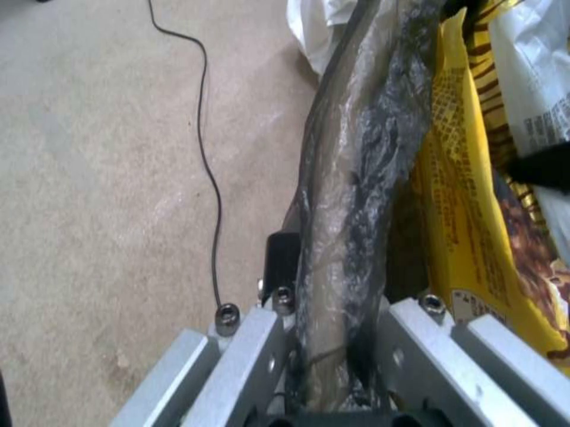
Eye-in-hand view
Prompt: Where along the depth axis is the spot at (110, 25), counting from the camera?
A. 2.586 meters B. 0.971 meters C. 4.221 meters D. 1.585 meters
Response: B. 0.971 meters

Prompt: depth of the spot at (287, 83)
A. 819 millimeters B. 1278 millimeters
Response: A. 819 millimeters

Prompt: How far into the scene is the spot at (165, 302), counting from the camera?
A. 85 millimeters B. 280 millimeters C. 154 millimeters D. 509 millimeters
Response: D. 509 millimeters

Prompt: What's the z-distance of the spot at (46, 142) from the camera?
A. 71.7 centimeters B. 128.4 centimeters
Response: A. 71.7 centimeters

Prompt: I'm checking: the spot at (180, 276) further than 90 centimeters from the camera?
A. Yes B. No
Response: B. No

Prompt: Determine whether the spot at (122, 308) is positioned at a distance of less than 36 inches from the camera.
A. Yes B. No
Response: A. Yes

